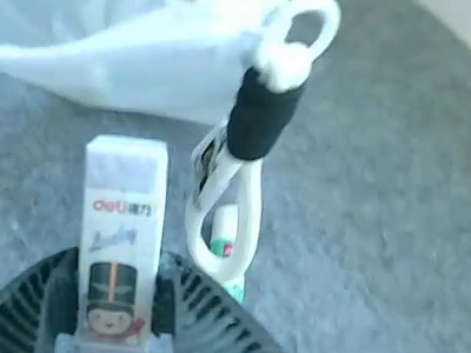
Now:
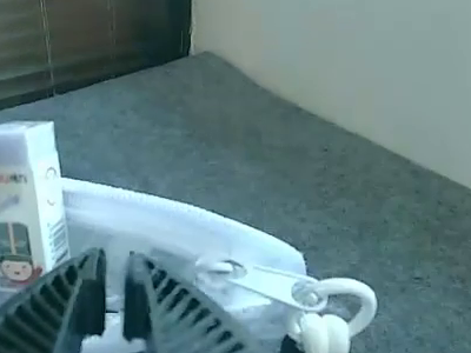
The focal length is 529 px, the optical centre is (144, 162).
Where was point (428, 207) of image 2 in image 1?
[400, 36]
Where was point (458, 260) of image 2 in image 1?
[412, 88]
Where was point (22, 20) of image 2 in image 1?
out of view
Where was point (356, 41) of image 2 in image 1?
out of view
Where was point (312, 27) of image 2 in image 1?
out of view
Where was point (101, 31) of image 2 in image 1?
out of view
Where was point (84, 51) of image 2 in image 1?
out of view
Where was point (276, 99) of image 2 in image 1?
out of view
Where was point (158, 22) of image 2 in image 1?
out of view
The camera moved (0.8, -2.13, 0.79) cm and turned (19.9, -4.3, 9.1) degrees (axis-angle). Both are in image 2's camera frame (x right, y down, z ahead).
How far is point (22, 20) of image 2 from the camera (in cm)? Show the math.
Same point in image 1: out of view, so can't triangulate
Depth by eye ≈ 60.9 cm
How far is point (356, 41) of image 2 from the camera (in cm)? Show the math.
Same point in image 1: out of view, so can't triangulate
Depth by eye ≈ 48.6 cm
